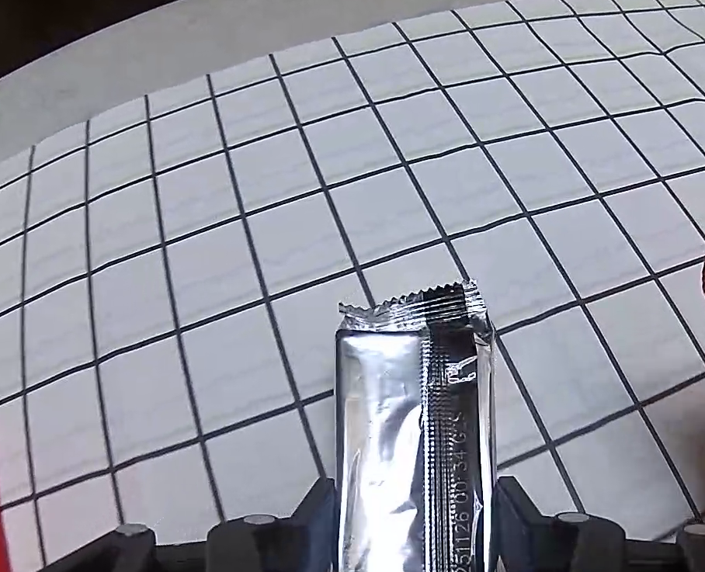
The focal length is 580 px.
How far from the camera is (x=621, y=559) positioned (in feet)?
0.25

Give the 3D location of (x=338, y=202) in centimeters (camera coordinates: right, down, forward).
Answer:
(-0.7, -3.7, 25.8)

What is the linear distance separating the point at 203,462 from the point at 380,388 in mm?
83

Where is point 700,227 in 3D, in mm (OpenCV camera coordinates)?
(160, -32, 235)

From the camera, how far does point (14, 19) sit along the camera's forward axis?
2.07 m

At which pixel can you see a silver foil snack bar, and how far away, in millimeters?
[415, 450], 146 millimeters

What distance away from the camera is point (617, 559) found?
78 mm

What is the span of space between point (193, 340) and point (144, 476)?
0.189 feet

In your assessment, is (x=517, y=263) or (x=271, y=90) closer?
(x=517, y=263)

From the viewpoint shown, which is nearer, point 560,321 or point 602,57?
point 560,321

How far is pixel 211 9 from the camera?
375mm

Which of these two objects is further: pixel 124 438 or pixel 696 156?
pixel 696 156

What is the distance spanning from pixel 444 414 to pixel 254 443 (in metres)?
0.08

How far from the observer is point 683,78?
11.64 inches

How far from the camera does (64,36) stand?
72.70 inches

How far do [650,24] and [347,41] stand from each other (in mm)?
202

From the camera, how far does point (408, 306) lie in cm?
17.1

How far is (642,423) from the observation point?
189 millimetres
